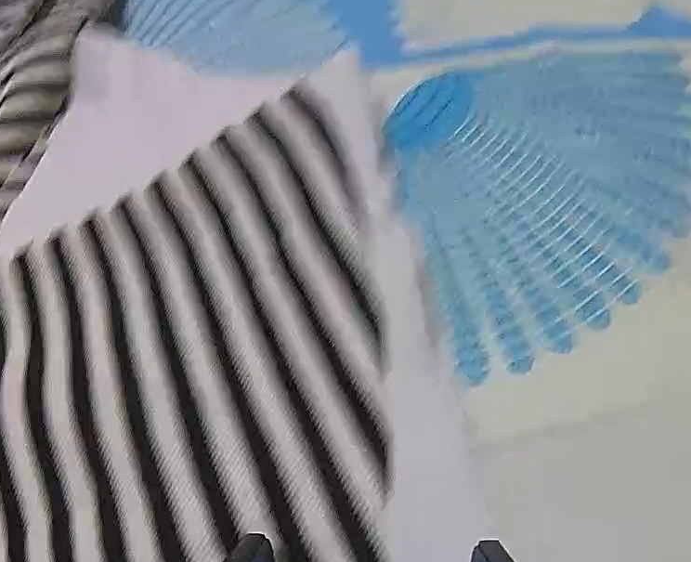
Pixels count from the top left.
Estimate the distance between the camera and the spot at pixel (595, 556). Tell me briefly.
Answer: Around 17.3 cm.
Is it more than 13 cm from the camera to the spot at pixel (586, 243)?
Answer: Yep
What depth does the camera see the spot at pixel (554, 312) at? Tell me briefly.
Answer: Roughly 22.1 cm from the viewpoint.
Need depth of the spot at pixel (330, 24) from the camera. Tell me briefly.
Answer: Somewhere near 33.5 cm.
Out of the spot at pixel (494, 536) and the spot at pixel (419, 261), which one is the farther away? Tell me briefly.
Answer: the spot at pixel (419, 261)
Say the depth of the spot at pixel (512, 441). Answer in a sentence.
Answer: The spot at pixel (512, 441) sits about 19.7 cm away.
